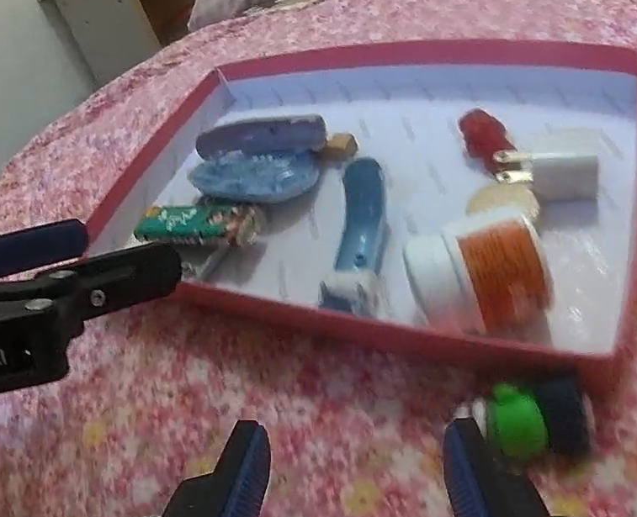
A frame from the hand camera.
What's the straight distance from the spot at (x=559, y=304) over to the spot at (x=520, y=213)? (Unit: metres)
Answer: 0.043 m
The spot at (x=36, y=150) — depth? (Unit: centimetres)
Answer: 52.1 cm
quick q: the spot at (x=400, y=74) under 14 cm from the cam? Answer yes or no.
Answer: no
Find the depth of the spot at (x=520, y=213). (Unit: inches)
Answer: 6.2 in
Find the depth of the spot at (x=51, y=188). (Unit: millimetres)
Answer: 388 mm
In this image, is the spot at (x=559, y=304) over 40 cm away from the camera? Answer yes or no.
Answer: no
